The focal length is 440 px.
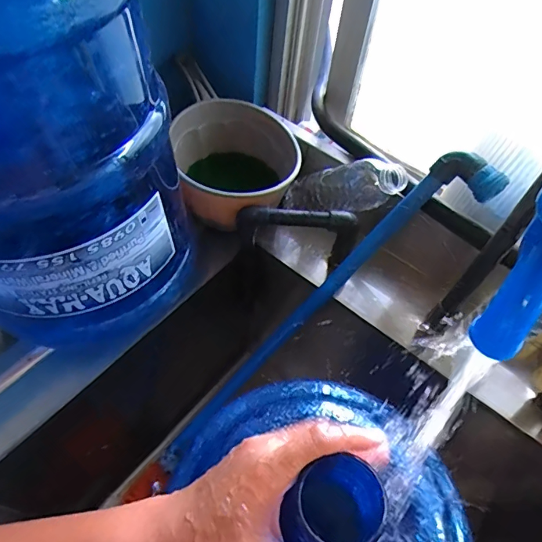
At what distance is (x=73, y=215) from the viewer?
0.347 meters

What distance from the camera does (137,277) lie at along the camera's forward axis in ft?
1.440

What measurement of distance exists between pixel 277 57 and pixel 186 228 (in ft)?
0.941

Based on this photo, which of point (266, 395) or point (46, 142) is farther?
point (266, 395)

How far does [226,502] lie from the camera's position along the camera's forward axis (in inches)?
10.26

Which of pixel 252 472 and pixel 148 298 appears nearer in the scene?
pixel 252 472

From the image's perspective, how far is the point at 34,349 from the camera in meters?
0.503

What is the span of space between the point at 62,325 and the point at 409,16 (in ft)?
1.894

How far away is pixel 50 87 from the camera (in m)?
0.274

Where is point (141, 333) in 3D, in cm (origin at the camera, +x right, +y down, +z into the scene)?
(-15.3, 7.4, 52.2)

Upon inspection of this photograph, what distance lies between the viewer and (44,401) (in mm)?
492

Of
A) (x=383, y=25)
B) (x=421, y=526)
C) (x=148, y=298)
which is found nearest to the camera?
(x=421, y=526)

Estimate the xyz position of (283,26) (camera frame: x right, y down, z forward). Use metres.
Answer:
(0.016, -0.316, 0.571)

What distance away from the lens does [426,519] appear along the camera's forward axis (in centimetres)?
33.7

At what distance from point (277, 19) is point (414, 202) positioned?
0.995 ft

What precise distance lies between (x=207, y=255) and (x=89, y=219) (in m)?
0.217

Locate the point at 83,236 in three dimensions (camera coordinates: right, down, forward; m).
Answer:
(-0.156, -0.029, 0.368)

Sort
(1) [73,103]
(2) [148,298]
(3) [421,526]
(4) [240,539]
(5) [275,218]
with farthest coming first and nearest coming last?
(5) [275,218] > (2) [148,298] > (3) [421,526] > (1) [73,103] > (4) [240,539]

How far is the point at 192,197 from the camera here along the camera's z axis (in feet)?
1.773

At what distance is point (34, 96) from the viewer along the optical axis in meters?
0.269

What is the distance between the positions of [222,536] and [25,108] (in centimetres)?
28.4

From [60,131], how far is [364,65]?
0.475 metres

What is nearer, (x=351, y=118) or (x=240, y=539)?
(x=240, y=539)
